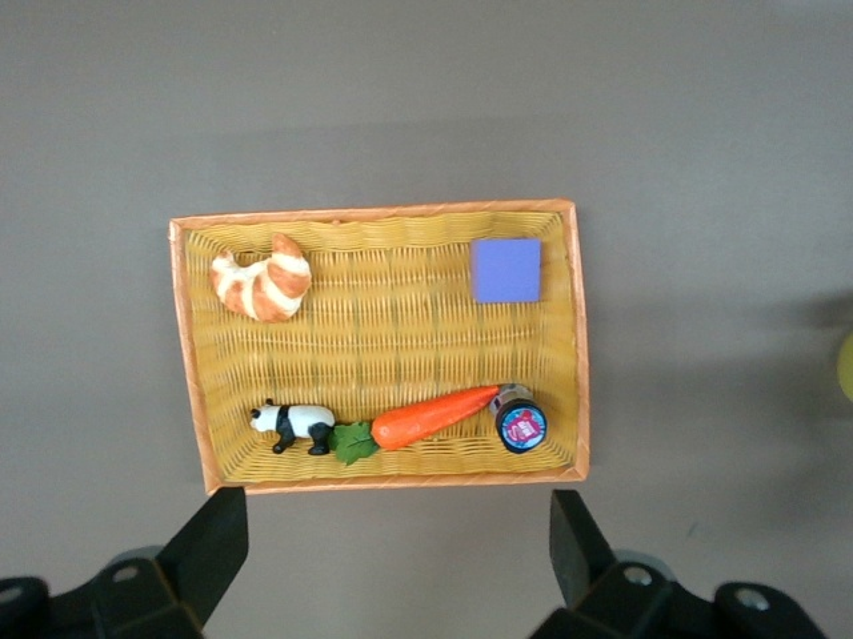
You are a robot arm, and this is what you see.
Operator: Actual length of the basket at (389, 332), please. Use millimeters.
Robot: 396 millimeters
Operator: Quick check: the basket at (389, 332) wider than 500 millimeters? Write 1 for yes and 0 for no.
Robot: 0
